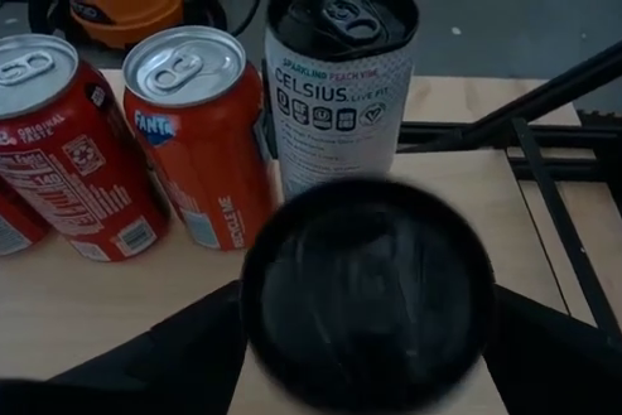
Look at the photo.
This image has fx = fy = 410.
Prompt: i need to know: does the canned beverage at x=363, y=290 go farther from the camera or closer to the camera when it's moved to the Coke can at x=37, y=140?
Response: farther

Prompt: so is the Fanta can at x=206, y=126 within 20 centimeters of the fingertips in a straight line or what?
Response: yes

Prompt: Tell me: does a rightward step of the gripper take it toward the Coke can at x=37, y=140?
Response: no

Prompt: If the Coke can at x=37, y=140 were picked up and set down at the canned beverage at x=363, y=290, which way would it have moved across the image: left or right?
Response: right

